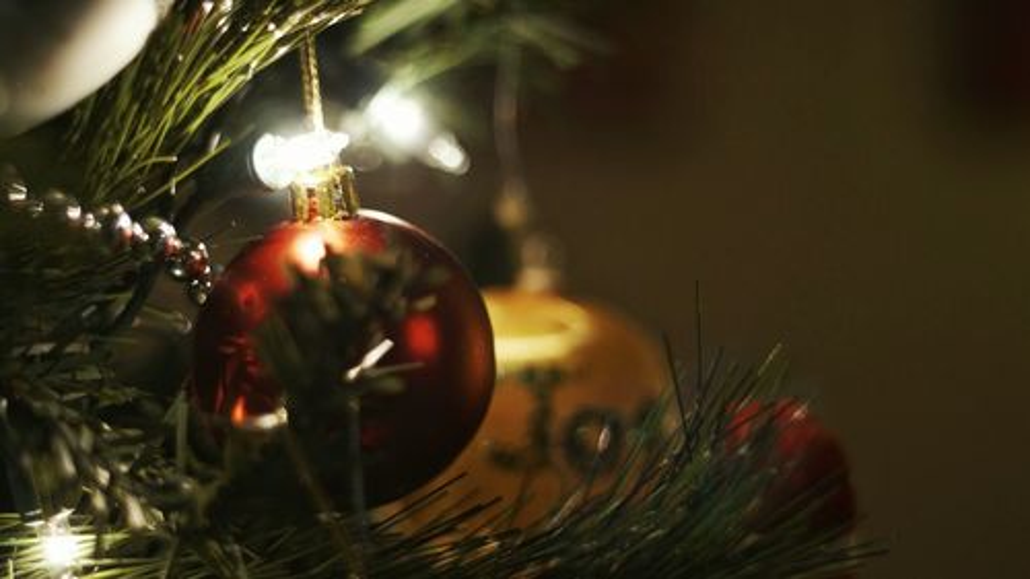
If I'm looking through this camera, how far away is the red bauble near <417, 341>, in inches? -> 18.3 in
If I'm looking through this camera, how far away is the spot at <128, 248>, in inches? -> 18.0 in
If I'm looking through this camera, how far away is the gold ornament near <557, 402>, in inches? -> 24.5 in
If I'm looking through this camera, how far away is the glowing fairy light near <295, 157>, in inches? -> 19.3 in
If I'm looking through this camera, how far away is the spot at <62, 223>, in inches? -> 17.6 in
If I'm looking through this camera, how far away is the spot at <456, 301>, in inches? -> 18.6 in
